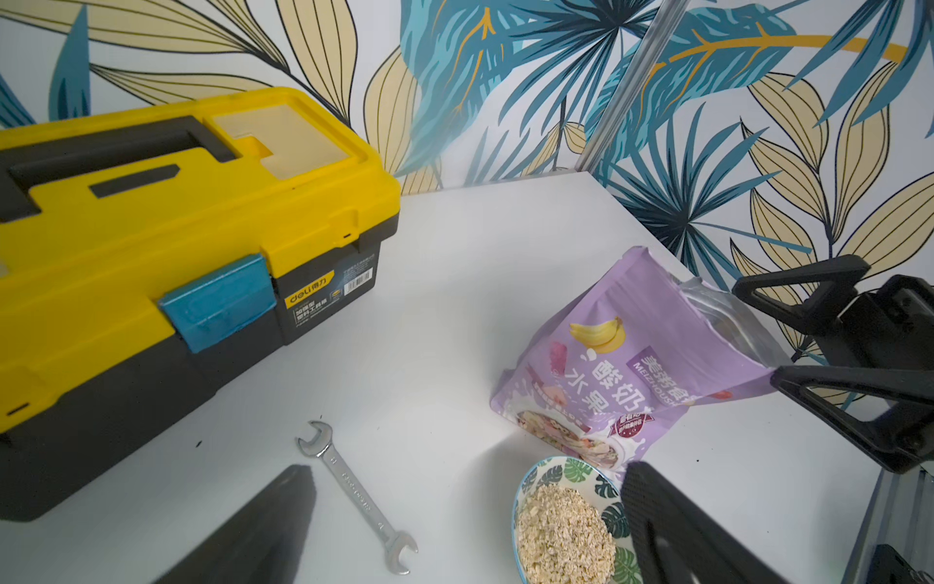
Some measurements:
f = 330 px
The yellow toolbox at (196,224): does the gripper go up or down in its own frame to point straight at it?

In the gripper's frame, pointing straight at the yellow toolbox at (196,224) requires the gripper to move up.

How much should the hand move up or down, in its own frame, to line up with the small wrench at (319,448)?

The gripper's vertical error to the small wrench at (319,448), expressed in its own frame, is 17.7 cm down.

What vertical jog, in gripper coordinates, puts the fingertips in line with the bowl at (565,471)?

In the end effector's frame, the vertical correction needed to align with the bowl at (565,471) is 20.7 cm down.

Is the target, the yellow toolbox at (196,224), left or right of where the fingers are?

Left, judging by the image.

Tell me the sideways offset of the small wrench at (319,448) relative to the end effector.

Roughly 13.9 cm to the left for the small wrench at (319,448).

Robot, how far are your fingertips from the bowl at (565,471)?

27.4 cm from the fingertips.

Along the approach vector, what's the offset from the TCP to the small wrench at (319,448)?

The small wrench at (319,448): 15.0 cm.

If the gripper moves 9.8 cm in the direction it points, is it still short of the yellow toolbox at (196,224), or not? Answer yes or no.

Yes

